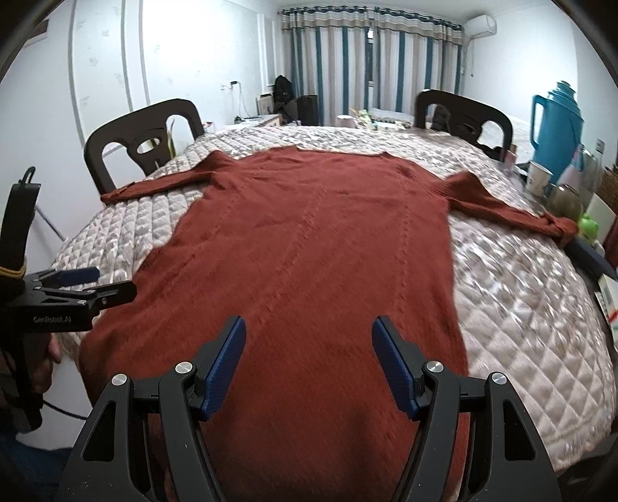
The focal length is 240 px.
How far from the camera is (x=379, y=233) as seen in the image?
0.773 ft

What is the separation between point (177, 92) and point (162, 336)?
220.8 cm

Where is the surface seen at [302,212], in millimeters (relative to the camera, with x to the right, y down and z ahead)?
(-6, -53, 268)

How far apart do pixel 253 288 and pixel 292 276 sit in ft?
0.109

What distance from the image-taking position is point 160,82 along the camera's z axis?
1.216 meters

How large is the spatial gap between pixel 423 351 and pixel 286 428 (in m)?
0.100

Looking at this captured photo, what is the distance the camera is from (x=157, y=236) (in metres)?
0.265

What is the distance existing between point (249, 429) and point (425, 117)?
2.844 ft

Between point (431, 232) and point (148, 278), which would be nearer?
point (148, 278)

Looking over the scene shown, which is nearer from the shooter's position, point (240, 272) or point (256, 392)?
point (256, 392)

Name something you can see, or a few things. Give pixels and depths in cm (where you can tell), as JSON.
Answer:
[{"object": "rust-red knitted sweater", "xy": [317, 239], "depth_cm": 22.9}, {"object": "quilted table cover", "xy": [518, 294]}, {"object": "blue thermos", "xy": [558, 128]}]

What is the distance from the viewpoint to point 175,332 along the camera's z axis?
0.153 meters

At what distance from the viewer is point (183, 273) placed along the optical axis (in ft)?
0.655

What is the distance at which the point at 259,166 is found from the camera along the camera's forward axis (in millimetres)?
387

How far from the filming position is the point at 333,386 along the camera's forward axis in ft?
0.415

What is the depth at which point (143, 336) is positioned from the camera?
0.485 ft

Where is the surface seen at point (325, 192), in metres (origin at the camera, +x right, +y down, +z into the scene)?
(0.024, -0.087, 0.305)

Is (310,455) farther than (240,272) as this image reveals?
No
